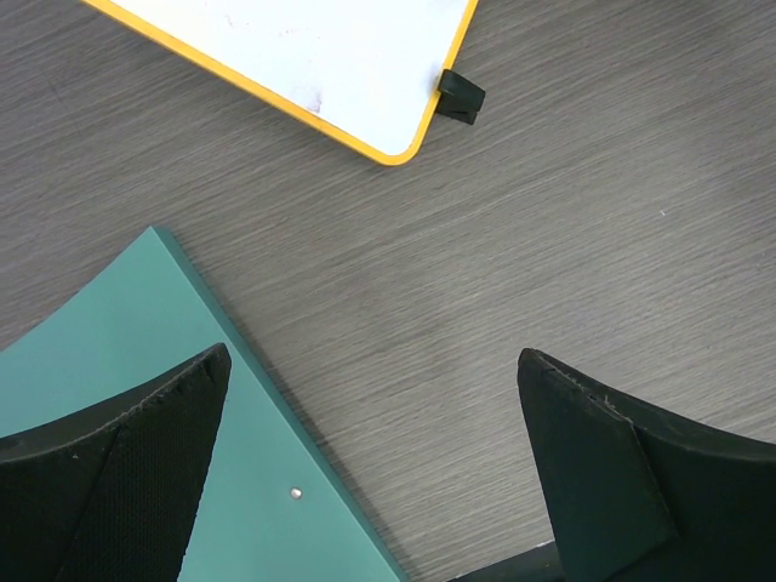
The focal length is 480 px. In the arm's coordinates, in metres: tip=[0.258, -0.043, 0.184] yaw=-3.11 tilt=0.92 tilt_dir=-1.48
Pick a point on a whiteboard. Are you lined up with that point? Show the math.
Whiteboard: pixel (359, 63)
Going straight down, the gripper lands at: (401, 330)
Offset right in the picture ≈ -0.020 m
Offset up in the picture ≈ 0.153 m
Picture right, in the arm's axes = (cos(yaw), sin(yaw)) = (cos(-3.11), sin(-3.11)) = (-1.000, -0.032)
Picture up, in the arm's axes = (-sin(yaw), cos(yaw)) = (0.032, -1.000)
Move = offset right · picture right + offset up · picture up = -0.020 · (-1.000, -0.032) + 0.153 · (0.032, -1.000) = (0.025, -0.152) m
Goal = tip + move = (0.258, -0.043) + (0.025, -0.152) = (0.283, -0.195) m
Distance to move = √(0.025² + (-0.152)²) = 0.154 m
Lined up (within 0.02 m)? 0.154 ≥ 0.02, so no
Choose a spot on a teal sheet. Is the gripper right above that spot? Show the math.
Teal sheet: pixel (147, 314)
Going straight down, the gripper lands at: (401, 330)
Offset right in the picture ≈ -0.169 m
Offset up in the picture ≈ 0.011 m
Picture right, in the arm's axes = (cos(yaw), sin(yaw)) = (cos(-3.11), sin(-3.11)) = (-1.000, -0.032)
Picture up, in the arm's axes = (-sin(yaw), cos(yaw)) = (0.032, -1.000)
Move = offset right · picture right + offset up · picture up = -0.169 · (-1.000, -0.032) + 0.011 · (0.032, -1.000) = (0.169, -0.006) m
Goal = tip + move = (0.258, -0.043) + (0.169, -0.006) = (0.427, -0.049) m
Distance to move = √(0.169² + (-0.006)²) = 0.169 m
Lined up (within 0.02 m)? 0.169 ≥ 0.02, so no
